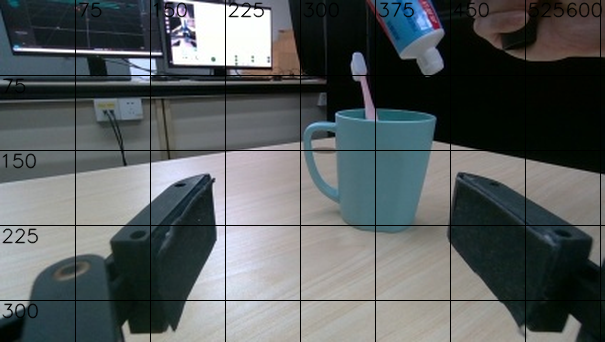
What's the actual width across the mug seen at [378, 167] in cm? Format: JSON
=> {"result_cm": 10.7}
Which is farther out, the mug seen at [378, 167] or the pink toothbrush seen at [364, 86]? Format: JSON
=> {"result": "pink toothbrush"}
